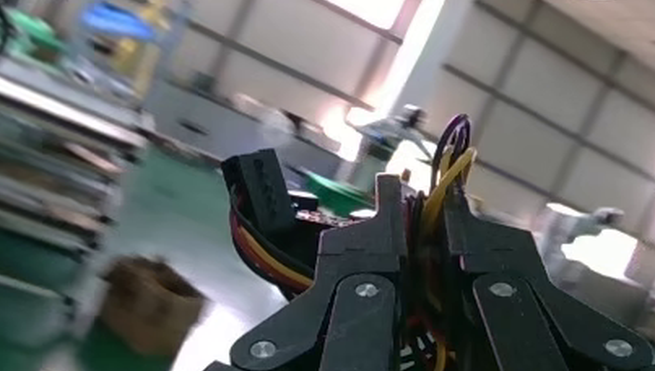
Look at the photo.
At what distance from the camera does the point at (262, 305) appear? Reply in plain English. I'd estimate 4.36 m.
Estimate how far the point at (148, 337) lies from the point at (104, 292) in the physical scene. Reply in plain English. Straight line: 0.37 m.
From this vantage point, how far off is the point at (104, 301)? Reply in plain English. 3.15 m or so.
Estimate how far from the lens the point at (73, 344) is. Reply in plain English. Estimated at 2.88 m.
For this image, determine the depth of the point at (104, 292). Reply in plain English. Close to 3.24 m.
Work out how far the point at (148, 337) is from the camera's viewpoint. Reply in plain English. Looks like 3.02 m.
